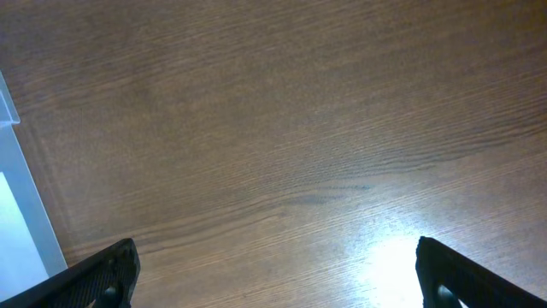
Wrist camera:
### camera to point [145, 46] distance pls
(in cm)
approx. 27.4 centimetres

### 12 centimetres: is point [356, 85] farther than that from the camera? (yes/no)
yes

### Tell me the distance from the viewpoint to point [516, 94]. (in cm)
approx. 30.2 centimetres

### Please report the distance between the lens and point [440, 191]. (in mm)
approx. 304 millimetres

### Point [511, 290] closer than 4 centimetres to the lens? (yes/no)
no

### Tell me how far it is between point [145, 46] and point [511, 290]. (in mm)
approx. 310 millimetres

